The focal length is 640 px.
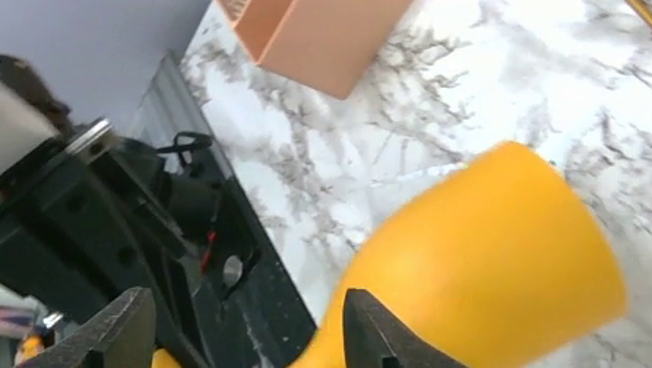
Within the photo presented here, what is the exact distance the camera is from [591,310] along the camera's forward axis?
228 mm

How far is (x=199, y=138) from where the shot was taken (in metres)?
0.664

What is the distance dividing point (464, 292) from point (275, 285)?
0.343m

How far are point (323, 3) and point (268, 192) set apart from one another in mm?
191

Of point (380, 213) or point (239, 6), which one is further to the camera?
point (239, 6)

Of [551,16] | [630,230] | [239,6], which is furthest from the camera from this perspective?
[239,6]

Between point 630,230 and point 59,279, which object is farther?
point 630,230

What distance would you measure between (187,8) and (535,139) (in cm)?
56.2

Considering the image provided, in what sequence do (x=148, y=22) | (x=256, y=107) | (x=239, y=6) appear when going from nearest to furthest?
(x=239, y=6)
(x=256, y=107)
(x=148, y=22)

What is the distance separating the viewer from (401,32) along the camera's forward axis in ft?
1.639

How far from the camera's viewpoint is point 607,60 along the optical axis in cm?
36.4

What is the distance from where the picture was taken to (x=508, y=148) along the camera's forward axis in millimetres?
246

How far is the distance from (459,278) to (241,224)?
0.402 meters

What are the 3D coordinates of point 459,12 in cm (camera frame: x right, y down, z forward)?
(9.2, -11.9, 45.8)

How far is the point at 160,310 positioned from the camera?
0.260m

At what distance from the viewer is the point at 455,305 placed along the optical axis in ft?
0.724

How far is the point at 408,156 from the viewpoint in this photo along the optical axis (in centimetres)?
46.2

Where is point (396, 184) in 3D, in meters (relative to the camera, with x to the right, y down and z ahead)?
(0.050, 0.001, 0.464)

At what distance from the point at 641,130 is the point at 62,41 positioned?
0.674 m

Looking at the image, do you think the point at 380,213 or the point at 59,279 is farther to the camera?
the point at 380,213

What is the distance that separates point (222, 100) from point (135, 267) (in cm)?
46.4

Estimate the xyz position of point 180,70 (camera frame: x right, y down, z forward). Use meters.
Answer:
(-0.185, -0.143, 0.802)

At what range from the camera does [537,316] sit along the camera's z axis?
8.77 inches
